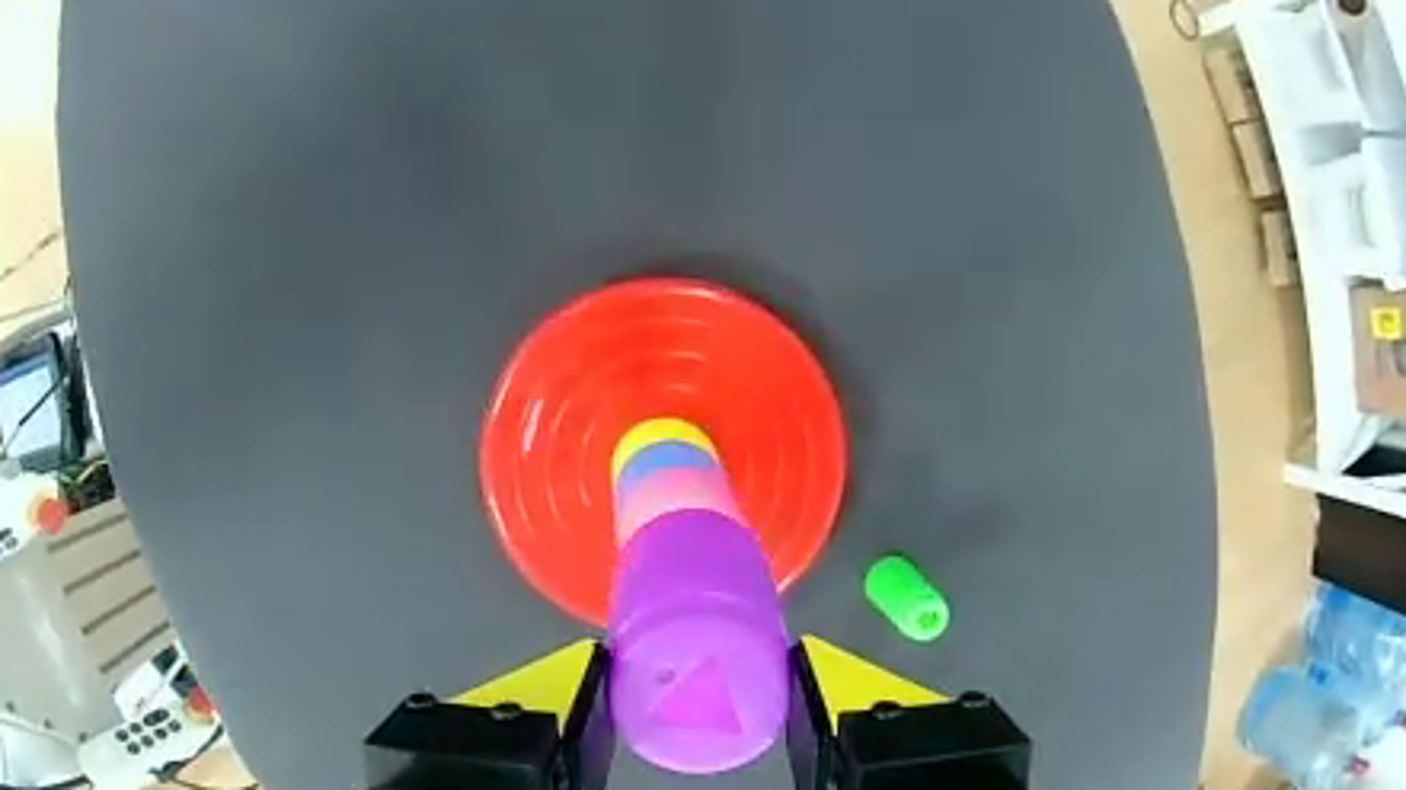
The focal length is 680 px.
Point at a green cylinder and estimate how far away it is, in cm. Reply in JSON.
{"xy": [905, 599], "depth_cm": 30.5}
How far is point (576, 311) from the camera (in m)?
0.289
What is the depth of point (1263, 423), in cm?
120.3
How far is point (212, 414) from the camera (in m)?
0.289
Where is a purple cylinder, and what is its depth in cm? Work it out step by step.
Location: (701, 634)
Endpoints: (608, 641), (787, 641)
Span in the image = 787 - 608 = 179 px
Actual span ≈ 2.9 cm
Distance from the camera = focal length × actual span / span in the image = 680 × 2.9 / 179 = 11.0 cm
